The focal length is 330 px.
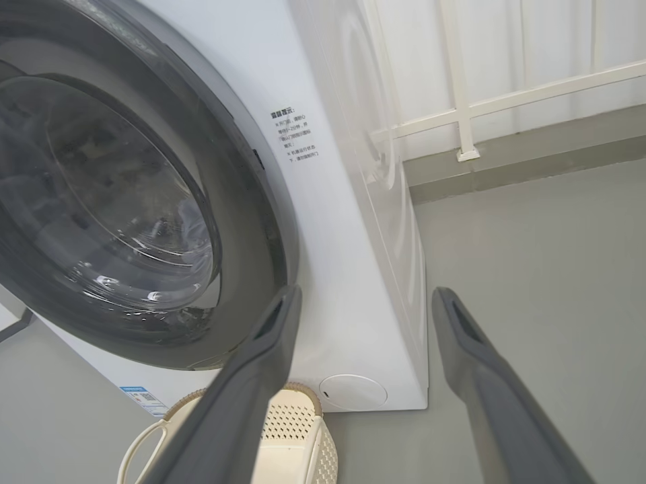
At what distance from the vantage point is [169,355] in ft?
1.501

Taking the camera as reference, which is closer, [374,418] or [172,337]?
[172,337]

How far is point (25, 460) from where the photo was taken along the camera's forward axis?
755 mm

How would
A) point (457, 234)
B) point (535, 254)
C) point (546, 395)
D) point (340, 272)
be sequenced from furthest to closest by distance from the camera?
1. point (457, 234)
2. point (535, 254)
3. point (546, 395)
4. point (340, 272)

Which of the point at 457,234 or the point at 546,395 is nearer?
the point at 546,395

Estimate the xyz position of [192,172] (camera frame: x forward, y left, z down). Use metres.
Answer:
(0.294, 0.111, -0.060)

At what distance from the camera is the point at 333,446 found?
0.435 metres

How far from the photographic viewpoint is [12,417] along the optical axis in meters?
0.895

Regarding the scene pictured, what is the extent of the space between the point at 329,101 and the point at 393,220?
0.706ft

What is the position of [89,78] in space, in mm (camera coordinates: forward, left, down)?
(281, 190, -134)

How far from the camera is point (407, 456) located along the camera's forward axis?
17.62 inches

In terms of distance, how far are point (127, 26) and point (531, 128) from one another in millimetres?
1149

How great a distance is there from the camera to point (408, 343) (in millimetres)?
412

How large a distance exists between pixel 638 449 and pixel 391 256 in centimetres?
37.2

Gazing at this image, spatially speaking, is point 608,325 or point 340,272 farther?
point 608,325

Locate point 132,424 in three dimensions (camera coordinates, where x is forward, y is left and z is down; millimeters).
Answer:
(729, 405, 392)

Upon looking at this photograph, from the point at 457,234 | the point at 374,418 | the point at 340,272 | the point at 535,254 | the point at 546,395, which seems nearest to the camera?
the point at 340,272

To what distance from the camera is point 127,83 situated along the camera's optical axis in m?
0.265

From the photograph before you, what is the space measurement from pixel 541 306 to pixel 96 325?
0.714 metres

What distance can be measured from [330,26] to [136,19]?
166 mm

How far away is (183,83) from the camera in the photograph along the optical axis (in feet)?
0.808

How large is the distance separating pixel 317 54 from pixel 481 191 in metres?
0.870

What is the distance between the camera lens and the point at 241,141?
0.880 feet
